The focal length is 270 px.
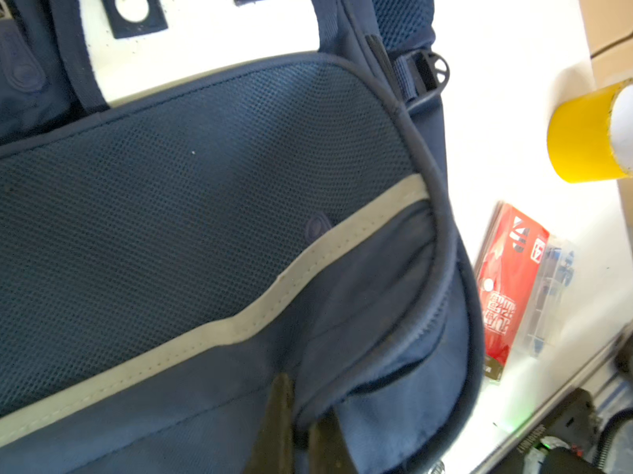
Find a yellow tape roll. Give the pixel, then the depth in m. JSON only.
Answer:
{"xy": [601, 132], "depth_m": 0.269}

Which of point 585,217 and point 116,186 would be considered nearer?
point 116,186

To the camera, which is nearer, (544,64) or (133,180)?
(133,180)

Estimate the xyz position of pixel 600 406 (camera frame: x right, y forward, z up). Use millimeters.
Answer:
(361, 361, -203)

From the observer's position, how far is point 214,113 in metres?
0.121

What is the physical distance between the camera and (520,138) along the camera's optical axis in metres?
0.293

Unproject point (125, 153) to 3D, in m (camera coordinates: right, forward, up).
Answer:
(-0.088, 0.116, 0.036)

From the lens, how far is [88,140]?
0.114m

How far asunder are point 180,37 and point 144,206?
7.6cm

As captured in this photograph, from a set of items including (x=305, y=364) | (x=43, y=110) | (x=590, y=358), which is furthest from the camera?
(x=590, y=358)

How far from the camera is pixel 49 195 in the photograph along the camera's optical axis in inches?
4.31

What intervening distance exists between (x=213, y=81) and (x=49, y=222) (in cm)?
9.4

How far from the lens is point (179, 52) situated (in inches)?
4.72

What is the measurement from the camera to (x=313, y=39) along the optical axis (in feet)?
0.444

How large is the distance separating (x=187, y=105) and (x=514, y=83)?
0.325 m

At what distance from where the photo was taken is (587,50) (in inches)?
12.69

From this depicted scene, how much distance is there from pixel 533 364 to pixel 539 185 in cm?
19.0

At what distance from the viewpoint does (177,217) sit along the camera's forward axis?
117 millimetres
